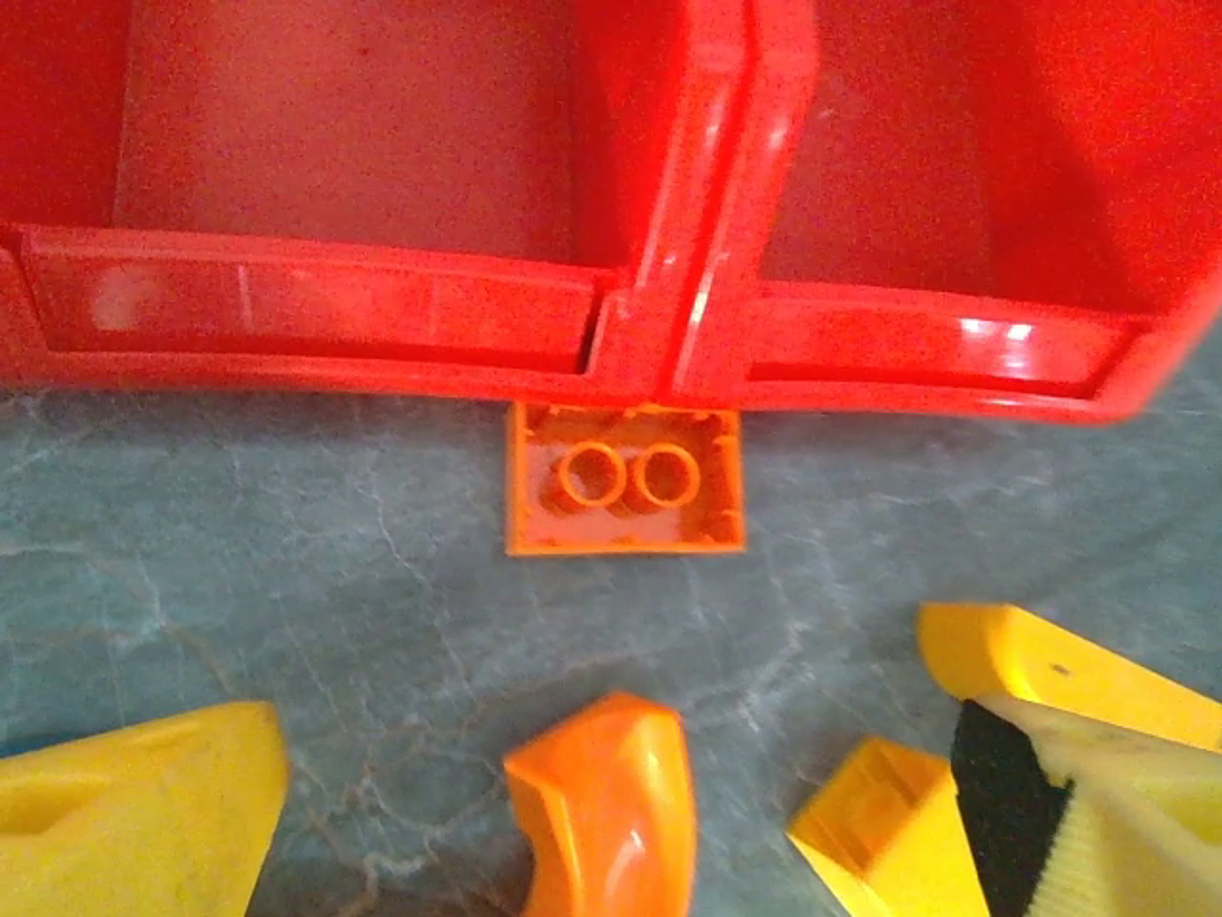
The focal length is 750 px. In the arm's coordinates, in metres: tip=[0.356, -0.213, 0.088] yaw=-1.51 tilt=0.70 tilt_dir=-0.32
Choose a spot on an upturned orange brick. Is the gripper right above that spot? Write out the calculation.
Upturned orange brick: pixel (623, 476)
Spot straight below the gripper: (513, 683)
Offset right in the image ≈ 0.019 m
Offset up in the image ≈ 0.042 m
Image right, in the arm's axes = (cos(yaw), sin(yaw)) = (cos(-1.51), sin(-1.51)) = (0.061, -0.998)
Image up, in the arm's axes = (-sin(yaw), cos(yaw)) = (0.998, 0.061)
Move = offset right × image right + offset up × image up = 0.019 × (0.061, -0.998) + 0.042 × (0.998, 0.061) = (0.043, -0.016) m
New position = tip + move = (0.356, -0.213) + (0.043, -0.016) = (0.399, -0.229) m
Length of the move = √(0.043² + (-0.016)²) = 0.046 m
Lined up (within 0.02 m)? 0.046 ≥ 0.02, so no
